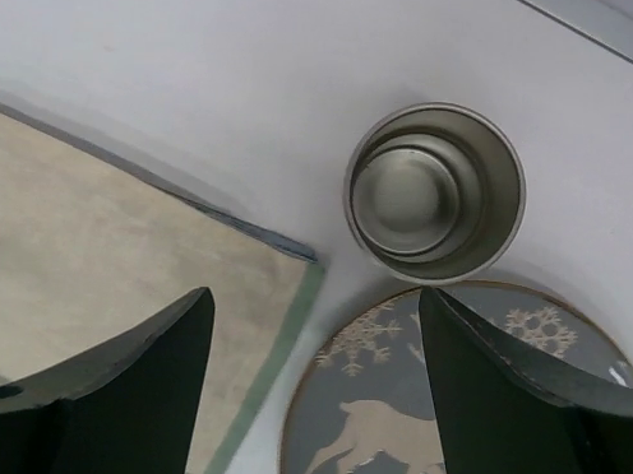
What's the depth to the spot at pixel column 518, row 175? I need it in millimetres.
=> 213
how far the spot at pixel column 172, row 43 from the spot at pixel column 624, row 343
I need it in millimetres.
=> 323
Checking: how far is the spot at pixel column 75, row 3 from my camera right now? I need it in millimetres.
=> 297
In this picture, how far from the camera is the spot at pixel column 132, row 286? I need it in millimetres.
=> 285
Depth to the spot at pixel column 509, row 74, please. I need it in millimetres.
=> 292
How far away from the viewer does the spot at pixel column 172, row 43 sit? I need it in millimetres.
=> 296
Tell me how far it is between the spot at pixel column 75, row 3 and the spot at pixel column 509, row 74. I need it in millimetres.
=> 261
